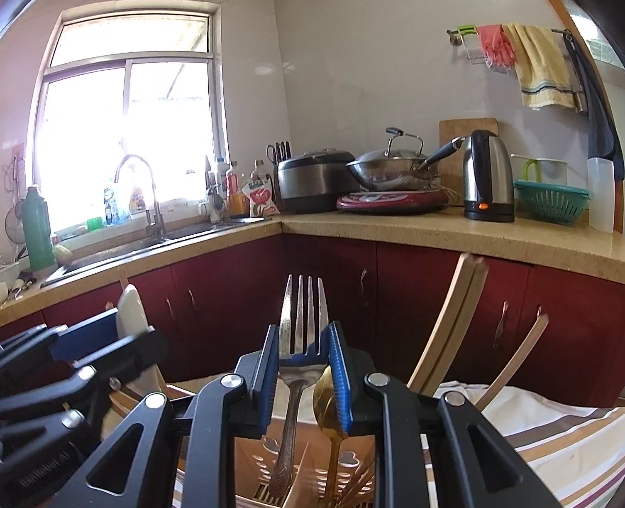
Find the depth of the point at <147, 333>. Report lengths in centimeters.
Somewhere near 9.8cm.
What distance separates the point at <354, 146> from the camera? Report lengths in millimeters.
I'd say 1236mm.
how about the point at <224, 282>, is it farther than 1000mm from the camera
no
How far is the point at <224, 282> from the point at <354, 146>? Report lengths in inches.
About 37.6in.
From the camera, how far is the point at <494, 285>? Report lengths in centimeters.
39.6cm, roughly.
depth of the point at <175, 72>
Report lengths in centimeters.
106.8cm from the camera.
